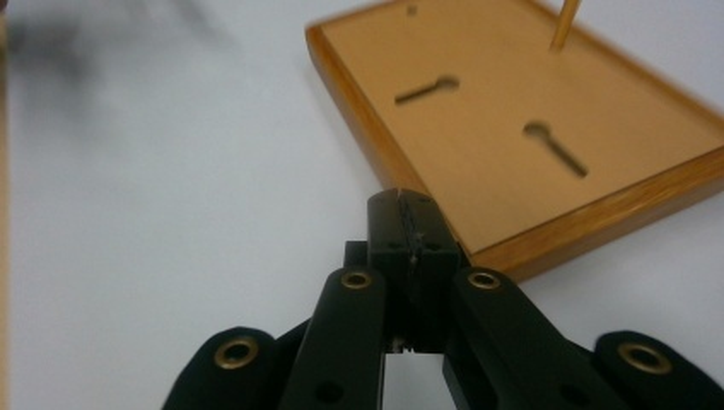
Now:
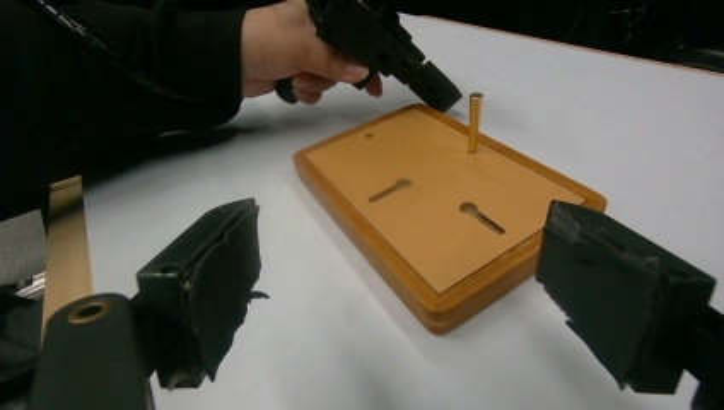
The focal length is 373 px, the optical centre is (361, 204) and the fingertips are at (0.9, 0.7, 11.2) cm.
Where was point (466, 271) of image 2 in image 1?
[519, 227]
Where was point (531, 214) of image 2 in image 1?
[634, 153]
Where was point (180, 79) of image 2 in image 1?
out of view
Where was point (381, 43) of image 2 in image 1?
out of view
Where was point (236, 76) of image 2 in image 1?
out of view
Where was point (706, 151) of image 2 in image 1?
out of view
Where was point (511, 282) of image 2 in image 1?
[582, 248]
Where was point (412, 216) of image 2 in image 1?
[449, 132]
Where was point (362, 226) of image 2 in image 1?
[380, 136]
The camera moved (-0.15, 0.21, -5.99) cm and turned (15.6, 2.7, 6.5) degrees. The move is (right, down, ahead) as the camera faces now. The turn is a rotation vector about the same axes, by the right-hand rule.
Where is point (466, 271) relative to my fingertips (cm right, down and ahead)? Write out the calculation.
Match in image 1: (519, 227)
Lens distortion: small
With the camera's turn undone = (519, 227) rotated by (-15.6, -2.7, -6.5) degrees = (513, 313)
Shift in x = 513 - 466 = 47 px
Pixels from centre = 513 - 361 = 152 px
Depth = (focal length * move right - pixels from centre * move ahead) / shift = (373 * (-0.15) - 152 * (-5.99)) / 47 = (-55.95 - (-910.48)) / 47 = 854.53 / 47 = 18.2 cm
Right of the camera = (x - centre x) * depth / focal length = (466 - 361) * 18.2 / 373 = 5.1 cm
Down from the camera = (y - centre y) * depth / focal length = (271 - 204) * 18.2 / 373 = 3.3 cm
From the fingertips = (right, down, depth) - fingertips = (5.1, 3.3, 18.2) - (0.9, 0.7, 11.2) = (4.2, 2.6, 7.0) cm
Would the fingertips close on that exact spot? no
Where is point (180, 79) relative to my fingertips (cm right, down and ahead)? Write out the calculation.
Match in image 1: out of view, so can't triangulate
Depth by eye: about 30.0 cm
Right of the camera: about -14.7 cm
Down from the camera: about -10.2 cm
From the fingertips = (right, down, depth) - fingertips = (-14.7, -10.2, 30.0) - (0.9, 0.7, 11.2) = (-15.6, -10.9, 18.8) cm
Would the fingertips close on that exact spot? no
